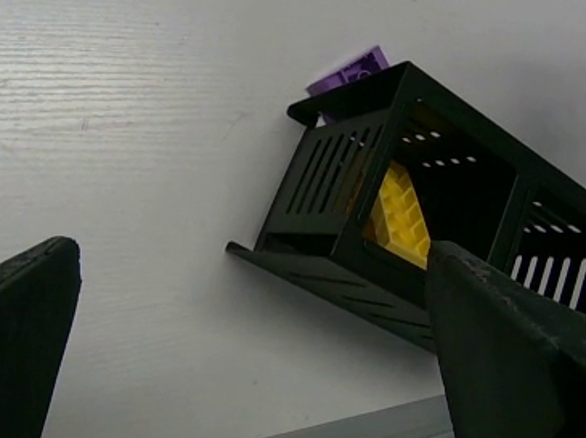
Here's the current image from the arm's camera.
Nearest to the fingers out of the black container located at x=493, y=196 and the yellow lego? the yellow lego
